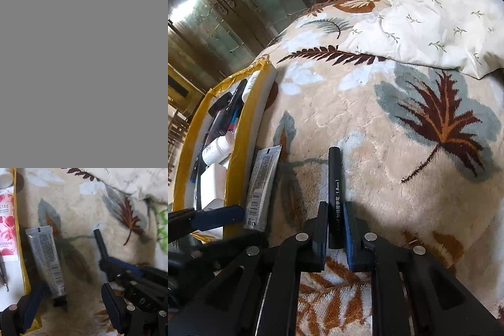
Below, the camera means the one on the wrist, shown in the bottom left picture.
Is the spot at pixel <127, 318> or is the grey tube at pixel <47, 256> the farther one from the camera?

grey tube at pixel <47, 256>

What's the z-distance of the gold-rimmed box at pixel <22, 258> from the camera? [mm]

101

Checking: how far is the spot at pixel <123, 223> from my camera right now? [mm]

218

If you stretched a string from the spot at pixel <77, 301> straight to the grey tube at pixel <47, 256>, how long would it be? [mm]

69

So which is further, the pink rose tube at pixel <4, 228> or the spot at pixel <159, 187>?

spot at pixel <159, 187>

From the gold-rimmed box at pixel <22, 258>, how far is the pink rose tube at pixel <4, 228>? [mm]

53

Estimate depth: the spot at pixel <109, 201>. [mm]

219

